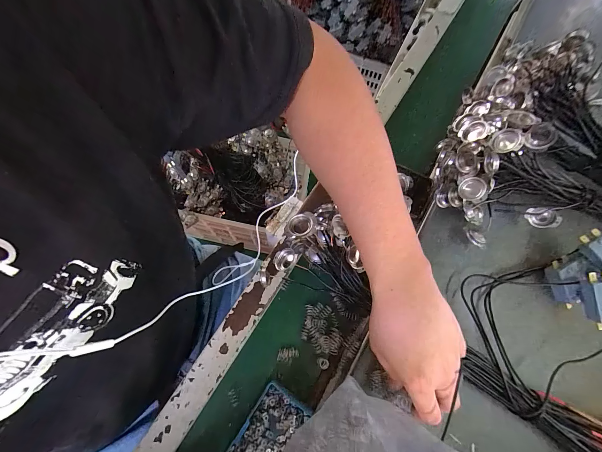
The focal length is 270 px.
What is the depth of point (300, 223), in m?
0.296
